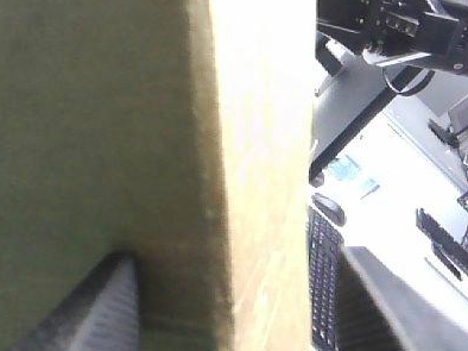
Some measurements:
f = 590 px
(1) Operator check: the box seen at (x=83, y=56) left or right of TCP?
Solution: Left
